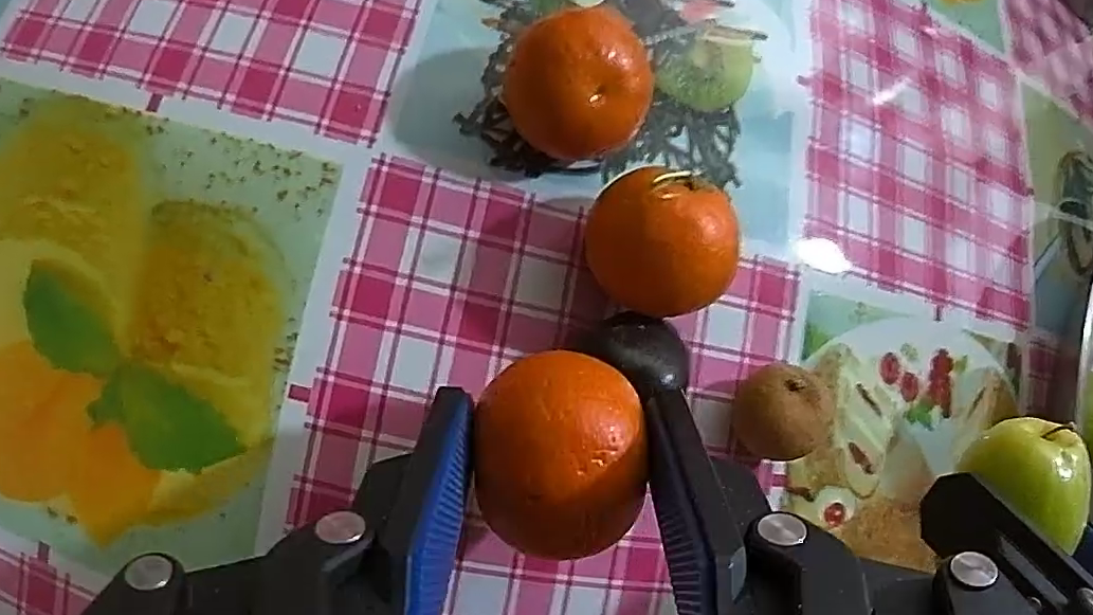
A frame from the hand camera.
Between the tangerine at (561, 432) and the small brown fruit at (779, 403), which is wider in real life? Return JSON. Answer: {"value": "tangerine"}
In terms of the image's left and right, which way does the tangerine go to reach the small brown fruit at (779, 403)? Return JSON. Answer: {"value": "right"}
